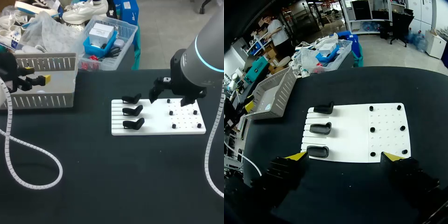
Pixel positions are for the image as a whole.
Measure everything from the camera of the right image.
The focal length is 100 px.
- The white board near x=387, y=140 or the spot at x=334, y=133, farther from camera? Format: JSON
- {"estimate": "spot at x=334, y=133"}
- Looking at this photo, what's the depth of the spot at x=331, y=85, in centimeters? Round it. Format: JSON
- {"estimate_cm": 36}
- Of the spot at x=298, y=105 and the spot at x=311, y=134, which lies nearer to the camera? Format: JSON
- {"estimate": "spot at x=311, y=134"}
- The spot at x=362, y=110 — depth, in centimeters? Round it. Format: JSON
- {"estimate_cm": 27}
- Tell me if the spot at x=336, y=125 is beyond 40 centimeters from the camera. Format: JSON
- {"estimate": false}
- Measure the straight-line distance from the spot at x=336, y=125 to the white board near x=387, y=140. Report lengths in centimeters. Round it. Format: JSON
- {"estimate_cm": 14}
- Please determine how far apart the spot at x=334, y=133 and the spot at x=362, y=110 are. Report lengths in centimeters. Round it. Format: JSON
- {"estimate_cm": 10}
